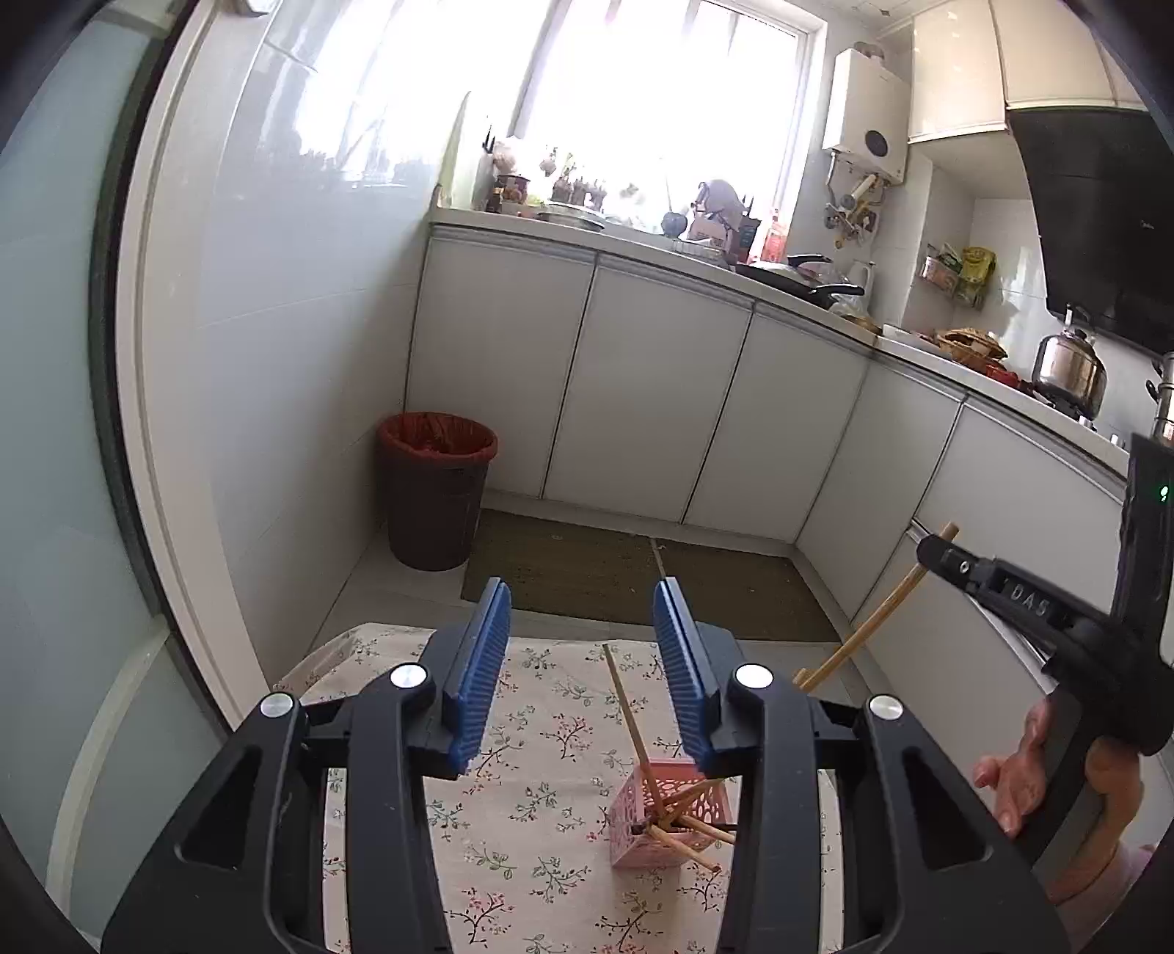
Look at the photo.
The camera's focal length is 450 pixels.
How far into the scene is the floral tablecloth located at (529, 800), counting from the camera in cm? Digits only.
34.5
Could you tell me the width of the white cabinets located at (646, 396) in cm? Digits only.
39.3
